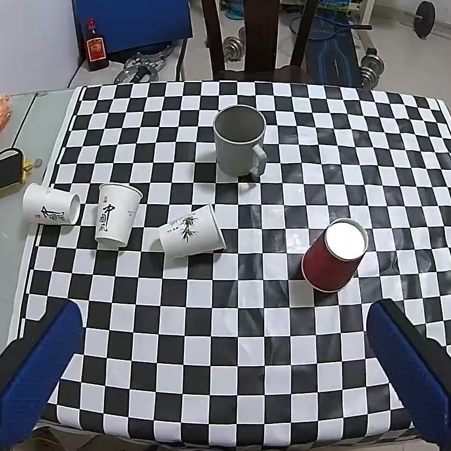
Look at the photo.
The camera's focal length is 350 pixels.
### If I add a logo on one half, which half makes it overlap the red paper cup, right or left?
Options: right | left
right

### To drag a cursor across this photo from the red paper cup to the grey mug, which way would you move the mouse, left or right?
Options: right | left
left

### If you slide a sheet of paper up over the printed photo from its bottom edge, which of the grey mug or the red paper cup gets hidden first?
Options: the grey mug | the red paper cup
the red paper cup

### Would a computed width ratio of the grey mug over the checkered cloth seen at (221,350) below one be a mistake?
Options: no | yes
no

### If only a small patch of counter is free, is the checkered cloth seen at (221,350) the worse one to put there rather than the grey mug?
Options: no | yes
yes

